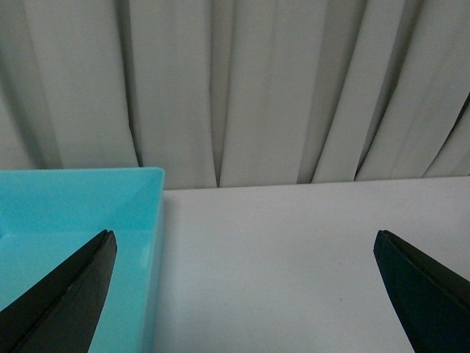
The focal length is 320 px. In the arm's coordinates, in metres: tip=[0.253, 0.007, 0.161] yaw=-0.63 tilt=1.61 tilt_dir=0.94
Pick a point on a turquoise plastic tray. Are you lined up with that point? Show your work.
Turquoise plastic tray: pixel (19, 221)
Going straight down, the gripper lands: below the picture
Offset right in the picture ≈ -0.266 m
Offset up in the picture ≈ 0.278 m
Picture right, in the arm's axes = (cos(yaw), sin(yaw)) = (cos(-0.63), sin(-0.63)) = (0.808, -0.589)
Picture up, in the arm's axes = (-sin(yaw), cos(yaw)) = (0.589, 0.808)
Move = offset right × picture right + offset up × picture up = -0.266 × (0.808, -0.589) + 0.278 × (0.589, 0.808) = (-0.051, 0.381) m
Goal = tip + move = (0.253, 0.007) + (-0.051, 0.381) = (0.202, 0.388) m
Length of the move = √((-0.051)² + 0.381²) = 0.384 m
Lined up (within 0.02 m)? 0.384 ≥ 0.02, so no
